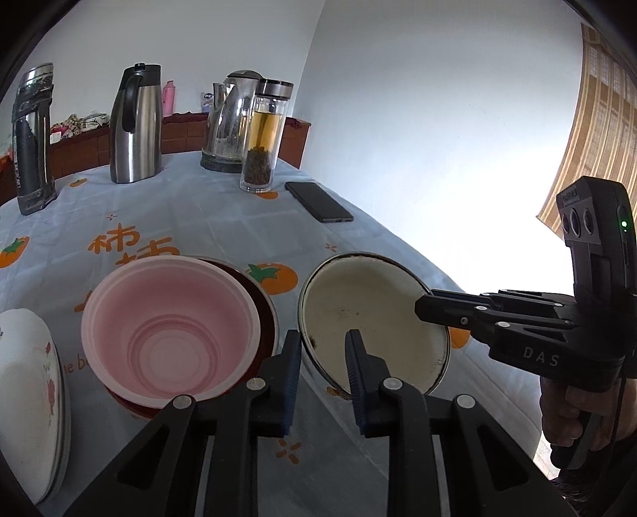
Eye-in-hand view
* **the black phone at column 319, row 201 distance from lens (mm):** 447
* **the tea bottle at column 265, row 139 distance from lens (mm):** 381
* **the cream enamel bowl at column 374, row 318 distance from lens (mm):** 168
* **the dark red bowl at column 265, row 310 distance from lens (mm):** 155
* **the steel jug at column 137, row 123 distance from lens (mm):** 304
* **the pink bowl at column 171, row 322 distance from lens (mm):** 166
